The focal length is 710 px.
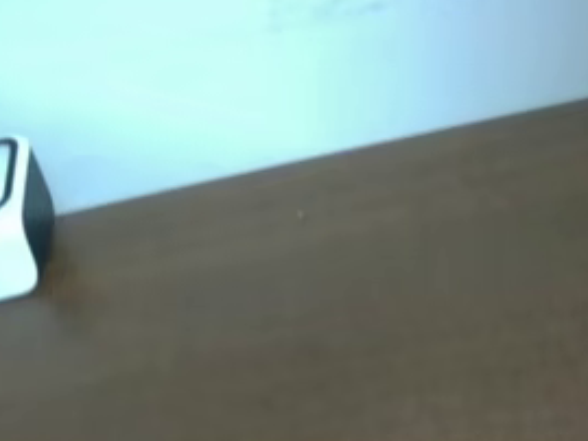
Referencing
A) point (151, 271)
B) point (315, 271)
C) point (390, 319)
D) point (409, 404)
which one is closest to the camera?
point (409, 404)

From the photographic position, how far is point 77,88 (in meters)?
0.595

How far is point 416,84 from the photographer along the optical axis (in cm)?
61.0

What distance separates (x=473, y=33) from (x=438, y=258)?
0.231 meters

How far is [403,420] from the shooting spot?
33.8 centimetres

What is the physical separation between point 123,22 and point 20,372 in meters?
0.293

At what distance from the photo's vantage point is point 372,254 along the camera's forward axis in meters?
0.472

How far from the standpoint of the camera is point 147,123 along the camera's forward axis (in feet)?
2.009

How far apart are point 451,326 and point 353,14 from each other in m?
0.294

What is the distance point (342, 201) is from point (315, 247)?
0.065 meters

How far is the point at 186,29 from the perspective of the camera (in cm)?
58.0

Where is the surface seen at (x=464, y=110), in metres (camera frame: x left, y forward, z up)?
(-0.143, 0.622, 0.093)

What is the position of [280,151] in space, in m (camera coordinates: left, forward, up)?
(0.013, 0.631, 0.060)

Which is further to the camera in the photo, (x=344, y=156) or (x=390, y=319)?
(x=344, y=156)

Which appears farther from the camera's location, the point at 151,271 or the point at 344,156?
the point at 344,156

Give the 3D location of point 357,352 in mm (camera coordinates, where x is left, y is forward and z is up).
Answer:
(-34, 387, -72)

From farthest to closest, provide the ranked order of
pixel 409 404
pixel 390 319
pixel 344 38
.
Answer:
1. pixel 344 38
2. pixel 390 319
3. pixel 409 404

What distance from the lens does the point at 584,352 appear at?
354 millimetres

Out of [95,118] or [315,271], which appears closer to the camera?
[315,271]

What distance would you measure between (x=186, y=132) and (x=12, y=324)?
0.738 ft

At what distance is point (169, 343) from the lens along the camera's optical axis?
16.96 inches

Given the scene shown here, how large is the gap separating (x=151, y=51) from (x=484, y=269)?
324 millimetres

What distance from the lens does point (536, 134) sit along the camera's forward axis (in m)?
0.579
